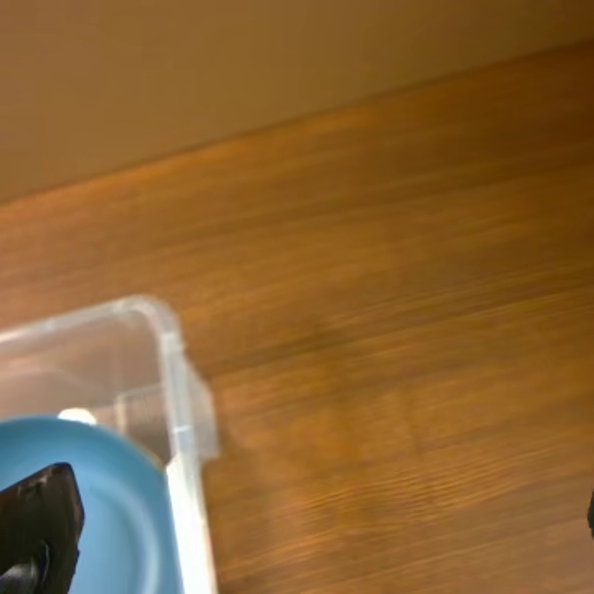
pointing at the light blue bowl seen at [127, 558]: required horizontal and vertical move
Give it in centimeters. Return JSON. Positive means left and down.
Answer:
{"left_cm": 15.4, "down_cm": 24.8}
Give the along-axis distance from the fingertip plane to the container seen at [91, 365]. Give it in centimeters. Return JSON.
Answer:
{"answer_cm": 24.0}
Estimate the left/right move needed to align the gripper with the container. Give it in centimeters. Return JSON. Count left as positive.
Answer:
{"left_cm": 17.8}
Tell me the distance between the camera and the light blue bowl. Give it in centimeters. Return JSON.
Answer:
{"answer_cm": 36.8}
